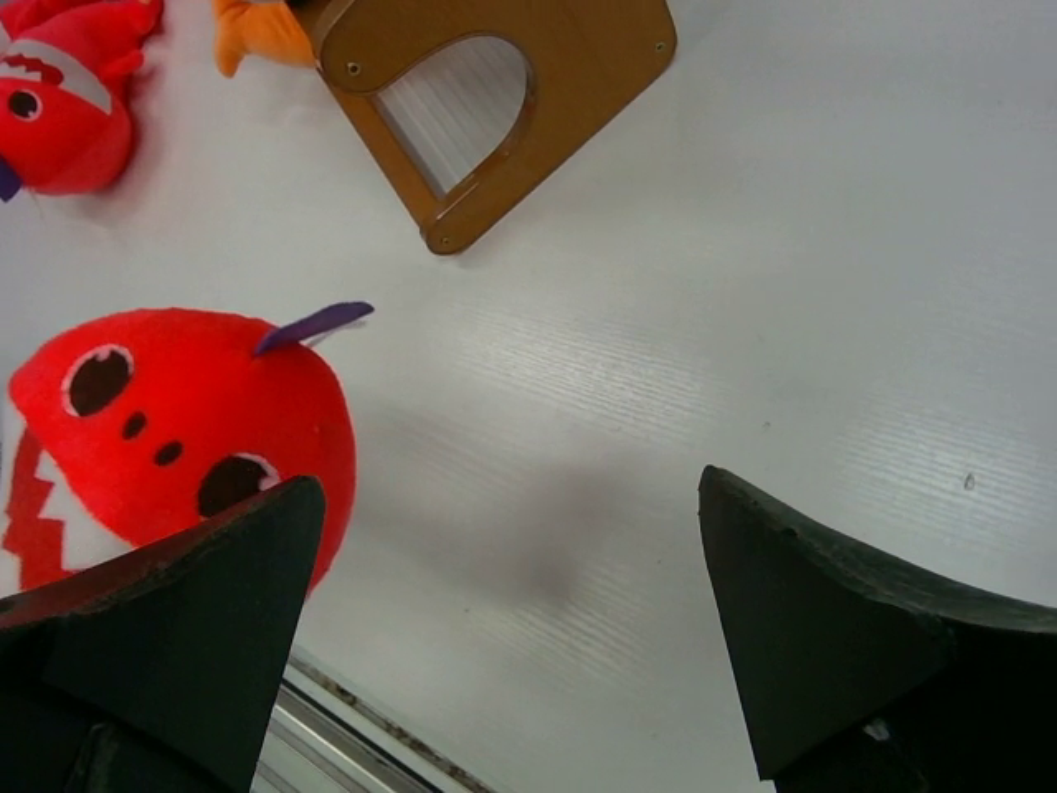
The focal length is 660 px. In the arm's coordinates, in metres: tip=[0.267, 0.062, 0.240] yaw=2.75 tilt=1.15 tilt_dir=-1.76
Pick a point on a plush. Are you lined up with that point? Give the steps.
Plush: pixel (152, 417)
Going straight down, the gripper lands at: (692, 524)
Error right in the picture ≈ -0.112 m
Error up in the picture ≈ 0.024 m
Picture right, in the arm's axes = (cos(yaw), sin(yaw)) = (cos(2.75), sin(2.75)) = (-0.924, 0.382)
Picture up, in the arm's axes = (-sin(yaw), cos(yaw)) = (-0.382, -0.924)
Move = error right * picture right + error up * picture up = -0.112 * (-0.924, 0.382) + 0.024 * (-0.382, -0.924) = (0.094, -0.065) m
New position = tip + move = (0.267, 0.062) + (0.094, -0.065) = (0.361, -0.003) m
Distance to move = sqrt(0.094^2 + (-0.065)^2) = 0.114 m
Lined up (within 0.02 m)? 0.114 >= 0.02, so no
